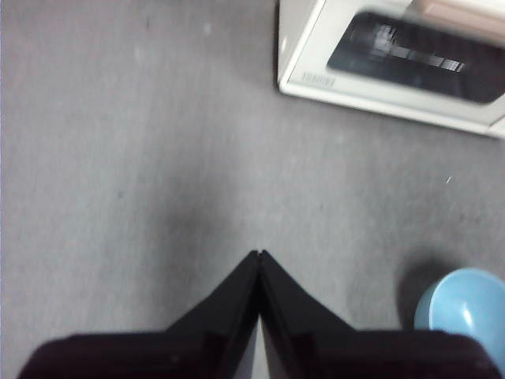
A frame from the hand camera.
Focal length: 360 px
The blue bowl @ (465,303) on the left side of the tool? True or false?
false
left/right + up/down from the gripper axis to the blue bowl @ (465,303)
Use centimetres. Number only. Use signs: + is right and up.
[22, -18]
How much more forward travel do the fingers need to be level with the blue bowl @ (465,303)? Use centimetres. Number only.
22
